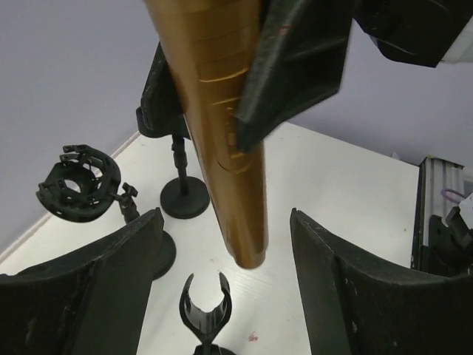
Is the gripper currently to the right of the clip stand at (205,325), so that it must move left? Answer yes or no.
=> yes
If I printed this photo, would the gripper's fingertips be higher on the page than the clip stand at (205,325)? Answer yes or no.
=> yes
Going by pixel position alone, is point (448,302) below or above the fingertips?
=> below
